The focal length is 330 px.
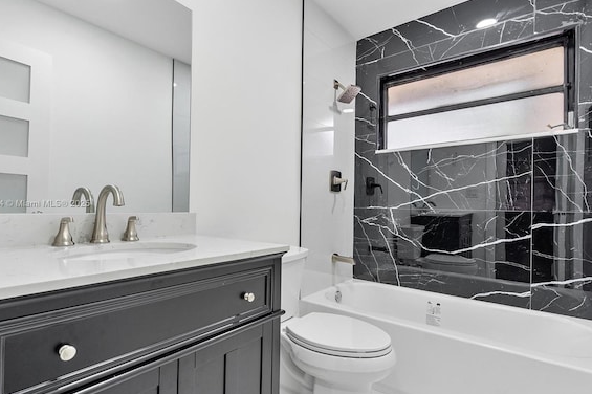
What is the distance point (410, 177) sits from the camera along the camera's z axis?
2.65m

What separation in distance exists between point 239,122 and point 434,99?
180 centimetres

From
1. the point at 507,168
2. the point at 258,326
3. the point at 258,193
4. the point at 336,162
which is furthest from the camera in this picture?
the point at 336,162

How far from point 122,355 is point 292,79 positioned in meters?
1.94

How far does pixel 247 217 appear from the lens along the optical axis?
1811mm

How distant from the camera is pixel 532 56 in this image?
233cm

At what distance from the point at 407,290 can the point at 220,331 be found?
6.39 ft

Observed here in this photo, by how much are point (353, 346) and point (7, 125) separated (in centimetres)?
146

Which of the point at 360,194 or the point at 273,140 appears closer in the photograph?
the point at 273,140

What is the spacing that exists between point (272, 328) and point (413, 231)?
1860mm

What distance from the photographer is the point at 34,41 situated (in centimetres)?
104

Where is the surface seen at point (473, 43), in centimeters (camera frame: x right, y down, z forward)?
(129, -112, 246)

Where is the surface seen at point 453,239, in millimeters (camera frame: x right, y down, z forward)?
(1165, 317, 2454)

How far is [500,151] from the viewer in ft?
7.50

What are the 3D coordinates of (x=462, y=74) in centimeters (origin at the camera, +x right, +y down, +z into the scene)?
(130, -95, 262)

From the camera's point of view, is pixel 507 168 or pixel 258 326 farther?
pixel 507 168

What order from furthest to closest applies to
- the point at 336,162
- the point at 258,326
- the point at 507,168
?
the point at 336,162
the point at 507,168
the point at 258,326

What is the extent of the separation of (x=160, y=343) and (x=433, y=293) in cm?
215

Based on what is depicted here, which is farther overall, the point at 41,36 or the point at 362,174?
the point at 362,174

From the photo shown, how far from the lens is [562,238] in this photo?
2.07 m

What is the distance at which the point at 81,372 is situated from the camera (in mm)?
616

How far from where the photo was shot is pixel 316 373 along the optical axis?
1.43m

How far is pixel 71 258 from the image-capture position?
872 millimetres
